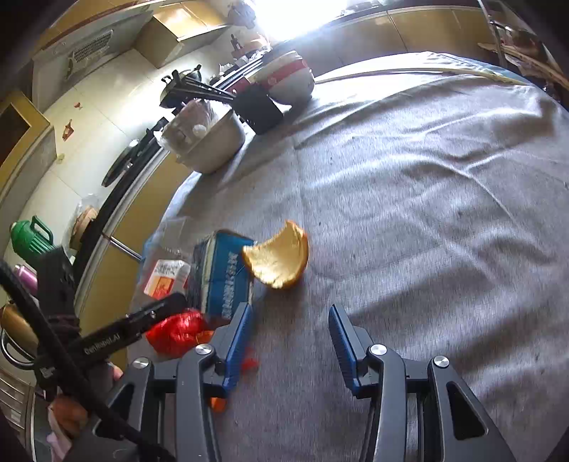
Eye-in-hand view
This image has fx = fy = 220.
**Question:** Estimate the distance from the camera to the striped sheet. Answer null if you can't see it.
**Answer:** null

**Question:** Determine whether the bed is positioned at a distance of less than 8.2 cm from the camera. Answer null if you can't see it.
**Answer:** null

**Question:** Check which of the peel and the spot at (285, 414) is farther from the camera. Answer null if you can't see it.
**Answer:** the peel

